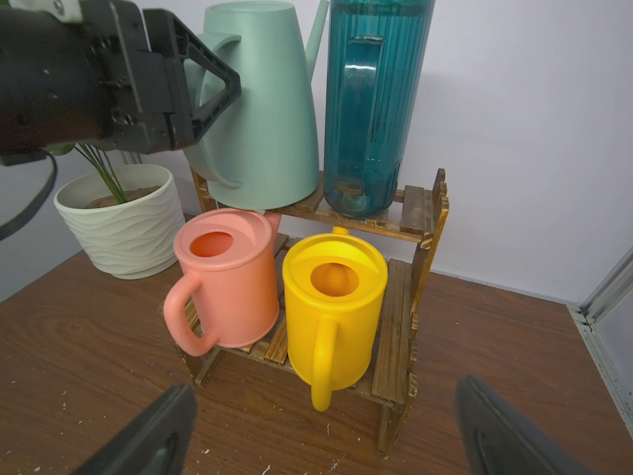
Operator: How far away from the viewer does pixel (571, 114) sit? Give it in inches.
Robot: Its depth is about 16.6 inches.
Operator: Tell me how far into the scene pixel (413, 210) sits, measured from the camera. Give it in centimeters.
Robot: Close to 31.1 centimeters.
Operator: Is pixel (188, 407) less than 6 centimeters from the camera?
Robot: No.
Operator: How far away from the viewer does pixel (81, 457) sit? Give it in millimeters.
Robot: Depth: 357 millimeters.
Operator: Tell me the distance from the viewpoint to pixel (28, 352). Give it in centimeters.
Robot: About 47.3 centimeters.
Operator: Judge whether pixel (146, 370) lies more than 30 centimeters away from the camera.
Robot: Yes.
